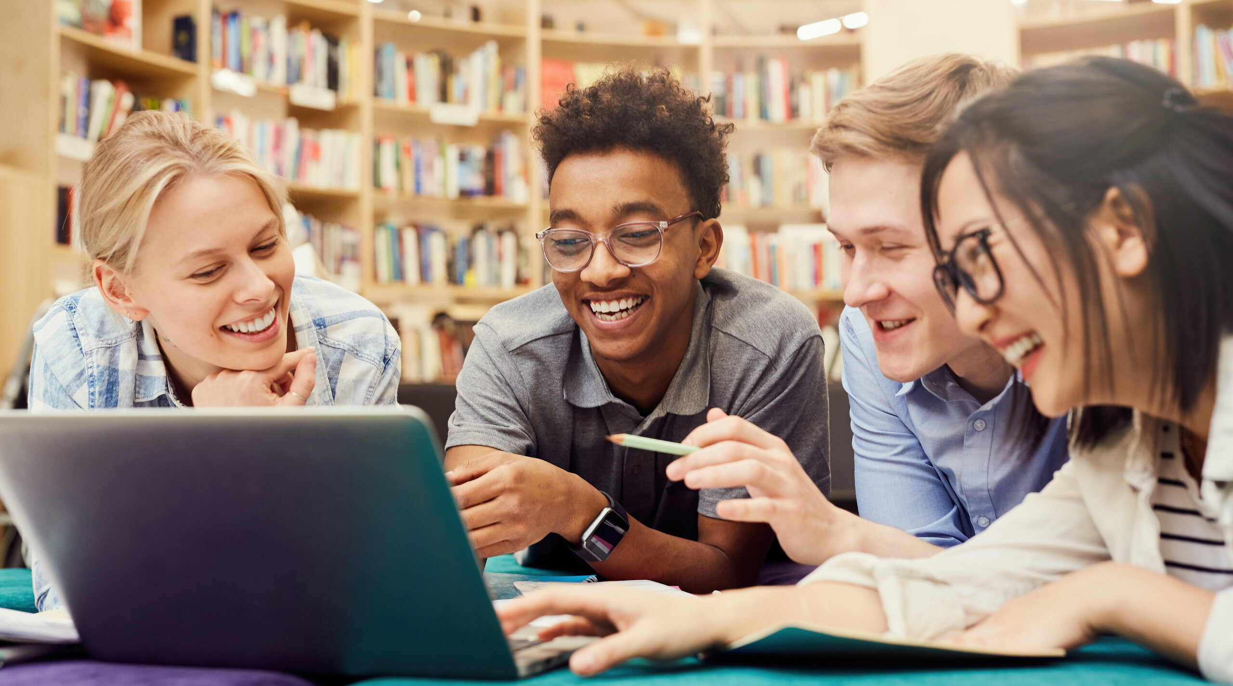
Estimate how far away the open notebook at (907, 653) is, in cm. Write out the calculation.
Edges: (730, 644), (1065, 653)
Real size ≈ 24.8 cm
Size in the image = √((1065 − 730)² + (653 − 644)²) = 335 px
Focal length ≈ 900 px
Depth = focal length × real size / size in the image = 900 × 24.8 / 335 = 66.6 cm
